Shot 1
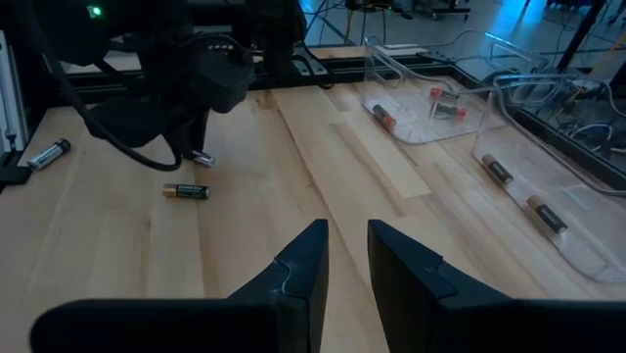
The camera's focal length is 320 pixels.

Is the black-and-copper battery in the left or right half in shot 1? Left.
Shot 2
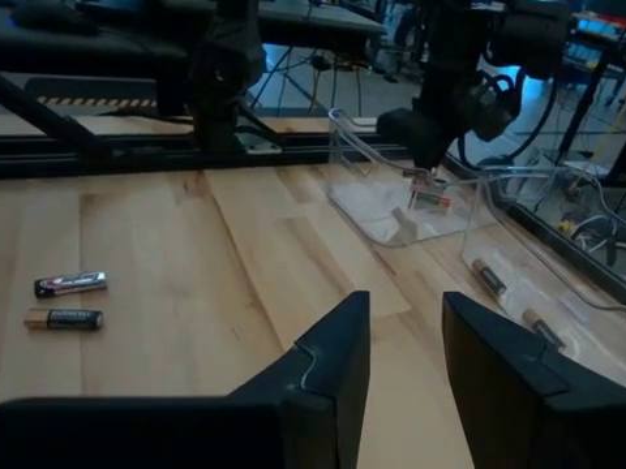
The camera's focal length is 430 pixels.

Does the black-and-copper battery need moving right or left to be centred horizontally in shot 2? Right.
